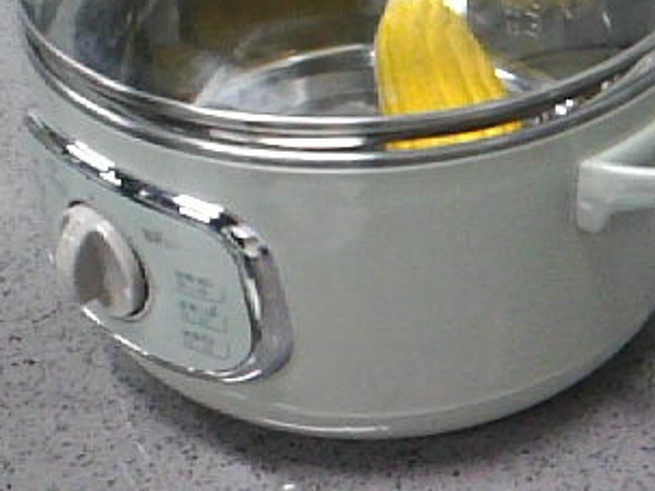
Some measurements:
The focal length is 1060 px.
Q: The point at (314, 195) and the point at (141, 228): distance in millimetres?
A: approx. 59 mm
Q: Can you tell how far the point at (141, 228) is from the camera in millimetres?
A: approx. 322 mm
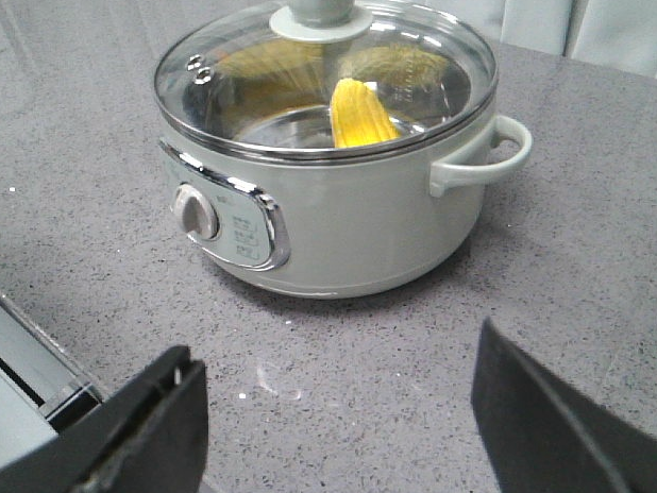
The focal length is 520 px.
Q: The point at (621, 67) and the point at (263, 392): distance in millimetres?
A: approx. 586 mm
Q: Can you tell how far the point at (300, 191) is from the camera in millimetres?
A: approx. 300 mm
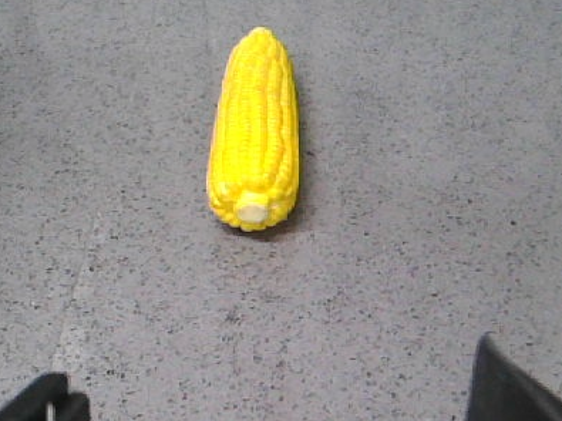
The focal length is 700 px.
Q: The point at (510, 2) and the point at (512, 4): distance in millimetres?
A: approx. 5 mm
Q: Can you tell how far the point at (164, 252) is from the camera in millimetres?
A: approx. 383 mm
